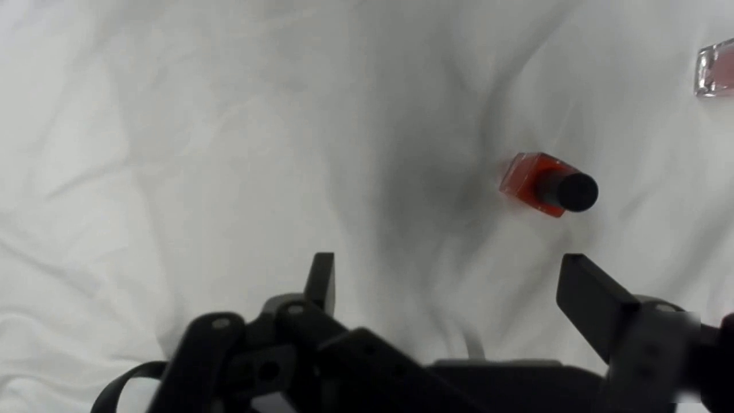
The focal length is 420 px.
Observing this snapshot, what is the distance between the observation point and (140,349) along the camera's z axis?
0.30 metres

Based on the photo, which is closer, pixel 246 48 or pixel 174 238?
pixel 246 48

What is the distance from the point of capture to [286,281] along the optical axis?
282mm

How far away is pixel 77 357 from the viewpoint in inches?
11.82

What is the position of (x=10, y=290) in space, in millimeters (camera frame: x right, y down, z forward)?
(-254, 58, 298)

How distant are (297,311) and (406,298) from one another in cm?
17.1

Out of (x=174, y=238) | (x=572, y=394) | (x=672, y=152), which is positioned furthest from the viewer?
(x=174, y=238)

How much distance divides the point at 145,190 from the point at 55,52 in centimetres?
10.5

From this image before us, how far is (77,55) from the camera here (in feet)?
0.90

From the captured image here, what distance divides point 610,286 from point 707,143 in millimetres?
180

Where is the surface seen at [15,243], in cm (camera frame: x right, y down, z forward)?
(-24.7, 2.4, 29.4)

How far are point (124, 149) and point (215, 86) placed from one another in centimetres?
7.6

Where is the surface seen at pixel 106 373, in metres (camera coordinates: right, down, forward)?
(-0.186, 0.117, 0.299)

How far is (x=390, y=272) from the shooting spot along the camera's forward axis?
27.4cm

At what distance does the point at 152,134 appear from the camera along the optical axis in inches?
10.85

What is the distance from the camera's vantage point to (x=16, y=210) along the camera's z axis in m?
0.29

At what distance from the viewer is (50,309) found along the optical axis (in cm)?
29.8

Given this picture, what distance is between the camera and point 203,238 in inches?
11.12

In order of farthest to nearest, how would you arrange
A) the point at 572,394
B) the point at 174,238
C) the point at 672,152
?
the point at 174,238 > the point at 672,152 > the point at 572,394

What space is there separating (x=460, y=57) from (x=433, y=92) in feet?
0.08

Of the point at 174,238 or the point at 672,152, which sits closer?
the point at 672,152

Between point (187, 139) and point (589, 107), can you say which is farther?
point (187, 139)

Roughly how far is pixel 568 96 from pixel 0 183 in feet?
1.24
